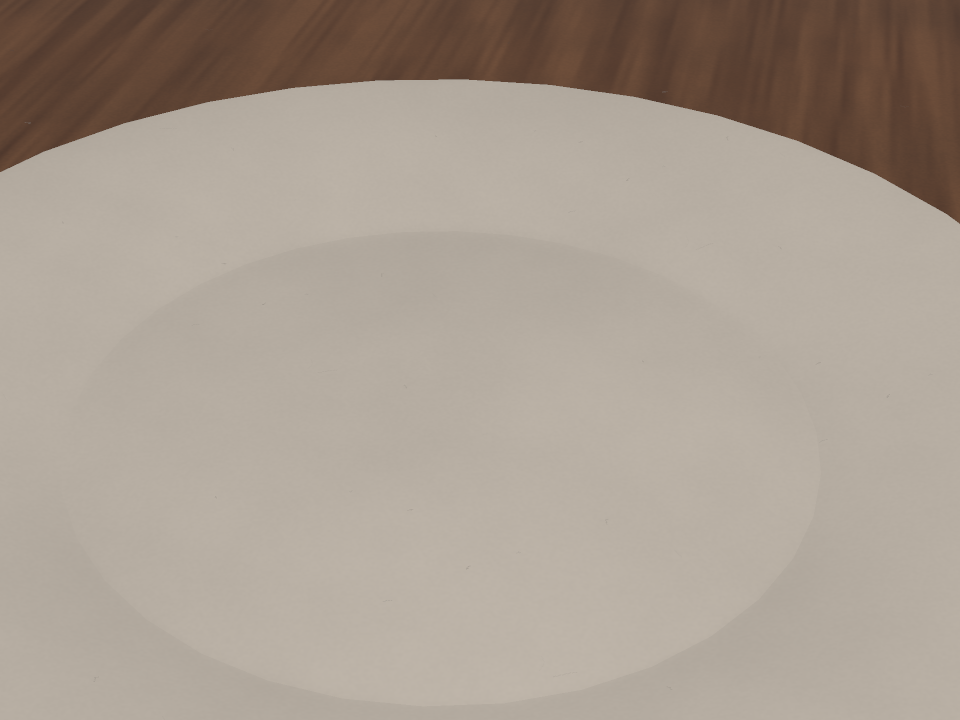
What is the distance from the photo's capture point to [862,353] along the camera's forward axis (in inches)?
11.18

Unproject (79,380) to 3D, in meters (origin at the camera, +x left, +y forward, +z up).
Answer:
(0.073, 0.280, -0.004)

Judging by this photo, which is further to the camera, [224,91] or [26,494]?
[224,91]

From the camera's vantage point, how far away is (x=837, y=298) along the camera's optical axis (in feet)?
0.97

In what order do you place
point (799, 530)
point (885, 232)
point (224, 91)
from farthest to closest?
point (224, 91) > point (885, 232) > point (799, 530)

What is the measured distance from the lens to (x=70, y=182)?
0.32 m

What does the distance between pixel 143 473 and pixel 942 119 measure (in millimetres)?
228

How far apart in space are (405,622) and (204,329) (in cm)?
8.8

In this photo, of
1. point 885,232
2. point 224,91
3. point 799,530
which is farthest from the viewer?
point 224,91

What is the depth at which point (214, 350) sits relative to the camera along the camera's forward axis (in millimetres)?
289

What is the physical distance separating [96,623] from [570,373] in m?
0.10

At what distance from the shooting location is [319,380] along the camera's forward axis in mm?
282

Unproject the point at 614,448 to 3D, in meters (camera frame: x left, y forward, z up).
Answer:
(-0.024, 0.267, -0.015)

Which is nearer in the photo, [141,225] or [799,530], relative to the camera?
[799,530]

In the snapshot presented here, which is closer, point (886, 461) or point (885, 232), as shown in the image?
point (886, 461)

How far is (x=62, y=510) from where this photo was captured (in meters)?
0.25

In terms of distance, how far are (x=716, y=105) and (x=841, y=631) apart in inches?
7.64

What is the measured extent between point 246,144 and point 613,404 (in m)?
0.11

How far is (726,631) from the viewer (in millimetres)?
231

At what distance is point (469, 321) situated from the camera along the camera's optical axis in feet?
0.98

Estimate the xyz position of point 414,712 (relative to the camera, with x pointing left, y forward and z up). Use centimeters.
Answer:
(0.9, 21.6, -5.0)

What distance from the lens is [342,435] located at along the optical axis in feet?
0.88

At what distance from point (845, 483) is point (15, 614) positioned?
13.5 centimetres
